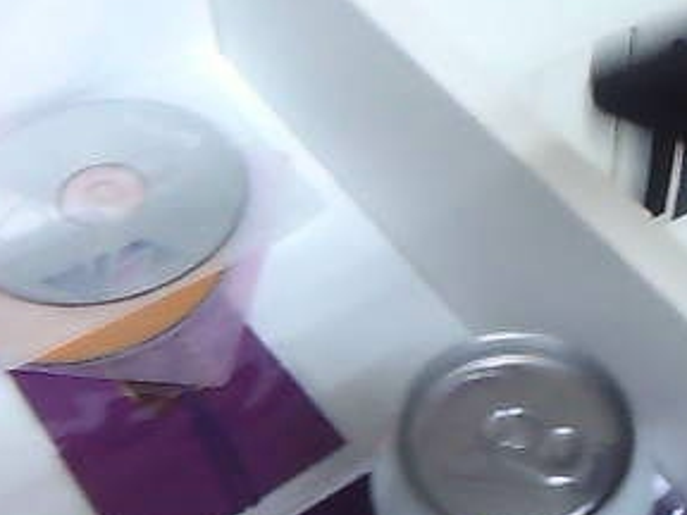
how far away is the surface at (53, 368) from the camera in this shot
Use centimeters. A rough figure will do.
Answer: 43 centimeters
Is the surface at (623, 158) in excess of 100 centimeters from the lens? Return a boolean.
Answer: false
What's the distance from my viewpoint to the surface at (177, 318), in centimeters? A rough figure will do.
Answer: 44 centimeters
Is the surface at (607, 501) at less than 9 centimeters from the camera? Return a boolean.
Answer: false
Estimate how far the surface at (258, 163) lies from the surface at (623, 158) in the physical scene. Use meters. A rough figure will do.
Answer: 0.32 meters
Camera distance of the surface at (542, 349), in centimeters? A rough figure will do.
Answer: 25 centimeters
